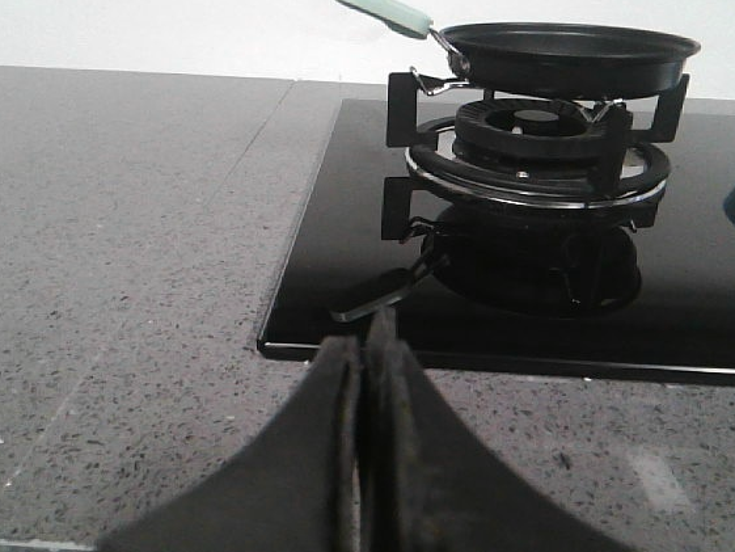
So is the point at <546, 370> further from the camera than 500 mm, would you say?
no
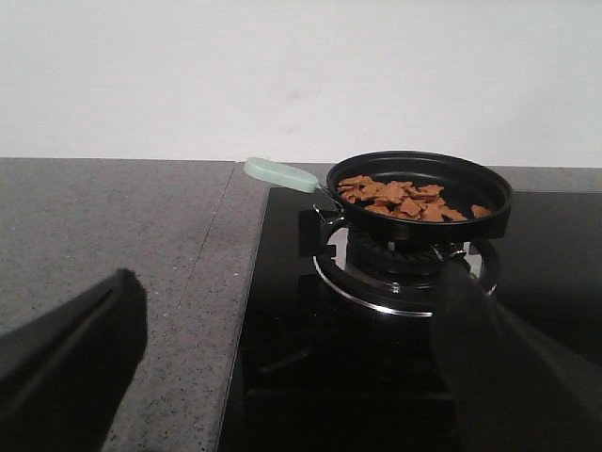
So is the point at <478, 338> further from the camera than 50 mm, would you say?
yes
